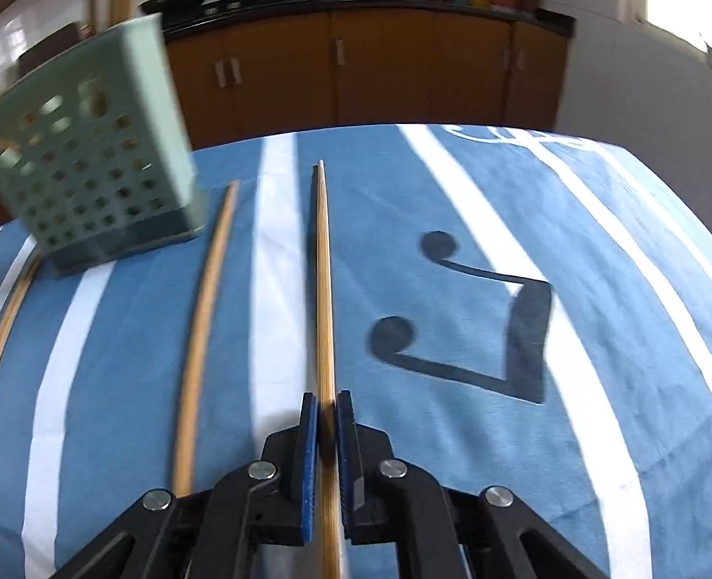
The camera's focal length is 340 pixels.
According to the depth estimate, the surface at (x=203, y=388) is 13.6 cm from the camera.
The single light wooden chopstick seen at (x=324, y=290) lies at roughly 16.8 cm from the camera.
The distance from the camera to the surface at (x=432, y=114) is 135.9 cm.
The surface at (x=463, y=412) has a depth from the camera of 12.9 cm.
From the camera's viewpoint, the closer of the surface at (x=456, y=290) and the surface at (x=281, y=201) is the surface at (x=456, y=290).
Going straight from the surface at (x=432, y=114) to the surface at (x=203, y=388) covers 153.4 cm.
